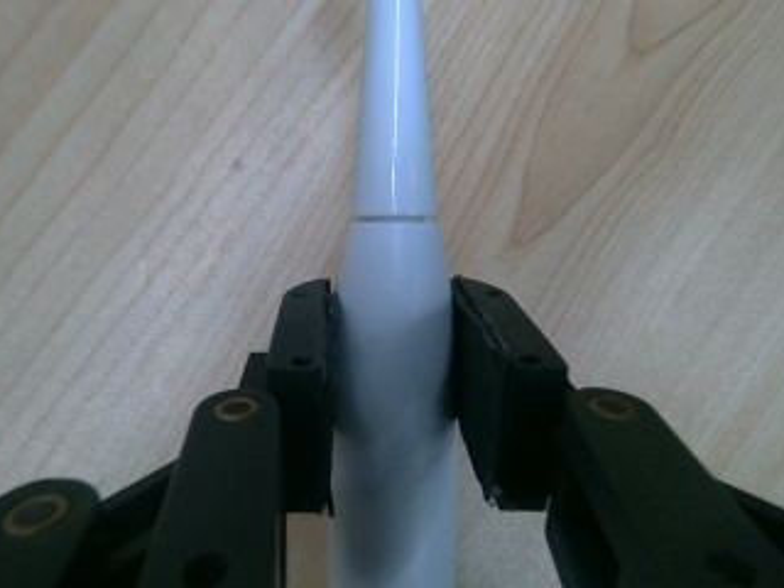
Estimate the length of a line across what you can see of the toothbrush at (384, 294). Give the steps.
Actual size: about 1.9 cm
Endpoints: (339, 294), (449, 294)
Size in pixels = 449 - 339 = 110 px
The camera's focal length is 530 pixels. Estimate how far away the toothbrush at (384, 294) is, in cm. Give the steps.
Distance = focal length * actual size / size in pixels = 530 * 1.9 / 110 = 9.2 cm
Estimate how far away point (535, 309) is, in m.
0.129
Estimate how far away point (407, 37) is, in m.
0.092
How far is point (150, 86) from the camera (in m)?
0.122
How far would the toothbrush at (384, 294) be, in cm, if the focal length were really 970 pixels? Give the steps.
Distance = focal length * actual size / size in pixels = 970 * 1.9 / 110 = 16.8 cm
